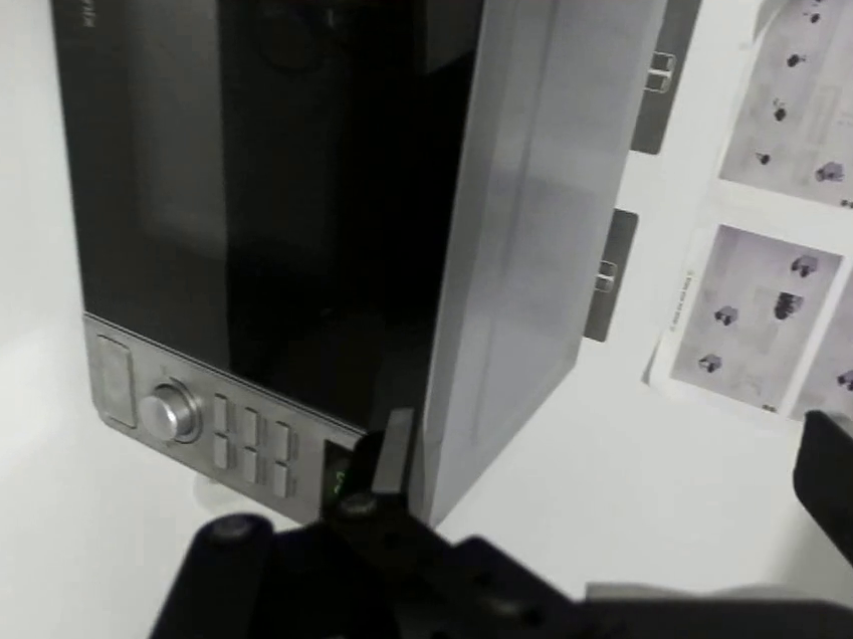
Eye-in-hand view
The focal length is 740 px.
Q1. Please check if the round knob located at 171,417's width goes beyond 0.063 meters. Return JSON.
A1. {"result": false}

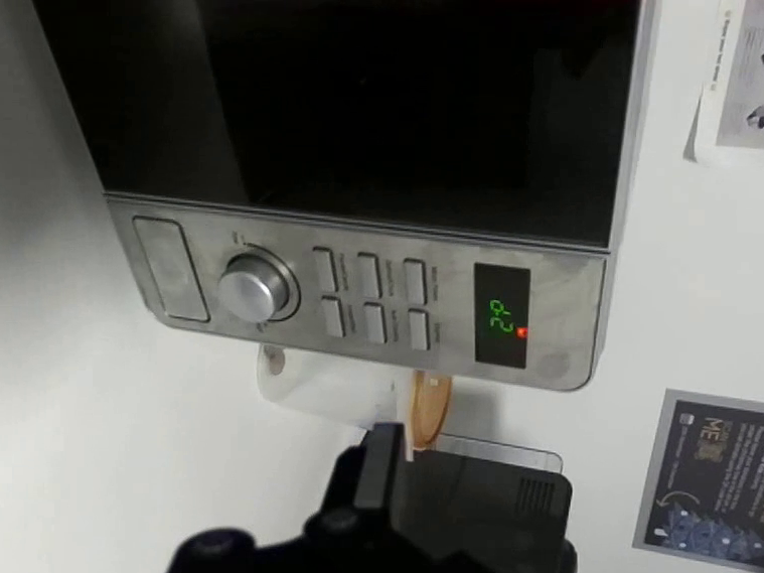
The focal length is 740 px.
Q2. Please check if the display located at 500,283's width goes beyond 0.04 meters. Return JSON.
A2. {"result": false}

